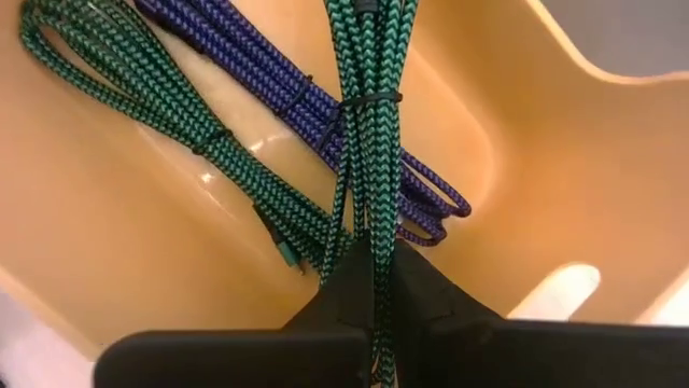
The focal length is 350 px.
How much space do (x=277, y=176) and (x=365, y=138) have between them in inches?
2.49

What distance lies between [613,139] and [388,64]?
0.092m

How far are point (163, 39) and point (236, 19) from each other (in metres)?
0.033

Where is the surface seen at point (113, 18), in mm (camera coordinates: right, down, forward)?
(-89, -69, 134)

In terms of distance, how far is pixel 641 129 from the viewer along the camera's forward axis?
0.113 metres

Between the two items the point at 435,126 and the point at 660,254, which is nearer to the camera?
the point at 660,254

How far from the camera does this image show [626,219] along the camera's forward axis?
0.372 feet

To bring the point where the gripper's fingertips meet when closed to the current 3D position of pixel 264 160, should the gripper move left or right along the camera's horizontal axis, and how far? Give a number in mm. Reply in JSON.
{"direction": "left", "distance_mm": 44}

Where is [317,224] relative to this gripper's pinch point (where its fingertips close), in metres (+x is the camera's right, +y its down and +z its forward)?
(-0.021, -0.007, 0.036)

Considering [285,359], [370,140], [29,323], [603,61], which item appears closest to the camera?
[285,359]

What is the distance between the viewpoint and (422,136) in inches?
6.20

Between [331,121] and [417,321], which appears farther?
[331,121]

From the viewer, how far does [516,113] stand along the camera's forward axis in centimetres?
15.0

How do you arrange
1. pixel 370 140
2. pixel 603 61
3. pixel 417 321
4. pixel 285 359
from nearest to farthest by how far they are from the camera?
pixel 285 359, pixel 417 321, pixel 370 140, pixel 603 61

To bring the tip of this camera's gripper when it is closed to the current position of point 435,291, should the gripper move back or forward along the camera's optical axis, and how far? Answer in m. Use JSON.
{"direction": "back", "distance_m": 0.038}

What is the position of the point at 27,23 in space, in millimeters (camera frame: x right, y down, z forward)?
(-121, -67, 134)

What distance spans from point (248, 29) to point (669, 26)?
0.202 m

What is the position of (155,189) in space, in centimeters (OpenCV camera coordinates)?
(-7.5, -0.3, 14.1)

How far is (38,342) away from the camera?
14.3cm

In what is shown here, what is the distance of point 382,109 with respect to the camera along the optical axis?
8.8cm

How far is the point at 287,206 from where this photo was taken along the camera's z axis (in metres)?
0.144

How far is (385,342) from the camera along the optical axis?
0.089 m

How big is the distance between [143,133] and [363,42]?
10.7 centimetres

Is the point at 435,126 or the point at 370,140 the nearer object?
the point at 370,140

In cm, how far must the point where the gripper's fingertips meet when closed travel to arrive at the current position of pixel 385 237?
2.0

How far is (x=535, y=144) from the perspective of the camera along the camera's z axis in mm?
150

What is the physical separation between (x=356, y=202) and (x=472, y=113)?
8.8 centimetres
